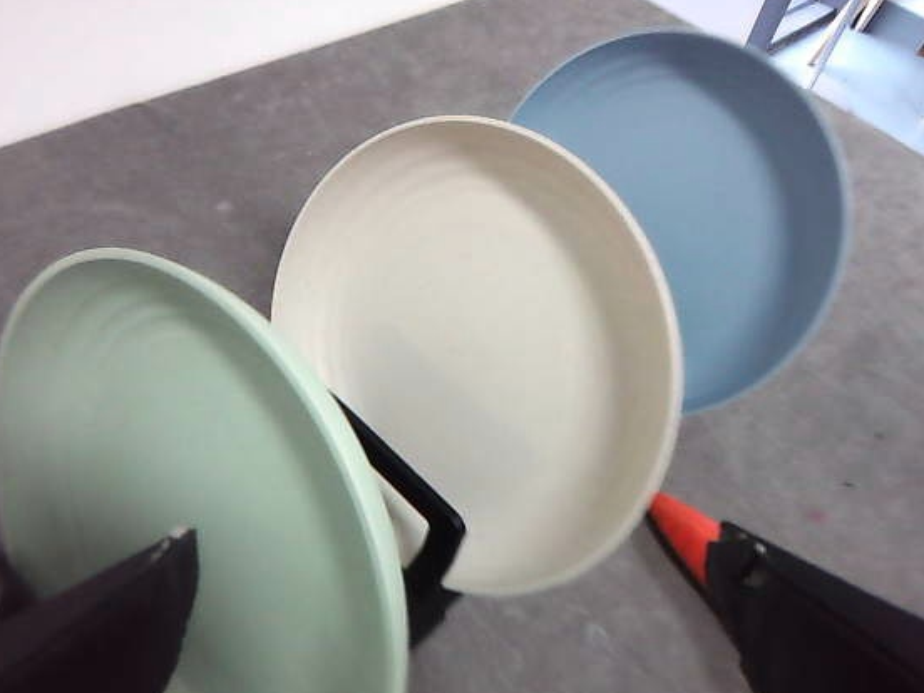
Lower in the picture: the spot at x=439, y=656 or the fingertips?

the spot at x=439, y=656

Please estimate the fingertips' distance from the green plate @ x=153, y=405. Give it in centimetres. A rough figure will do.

17 cm

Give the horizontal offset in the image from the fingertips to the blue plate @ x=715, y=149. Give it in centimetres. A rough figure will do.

right: 13 cm

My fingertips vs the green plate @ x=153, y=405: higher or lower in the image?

lower

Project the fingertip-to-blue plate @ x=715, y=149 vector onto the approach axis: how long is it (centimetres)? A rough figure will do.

30 cm

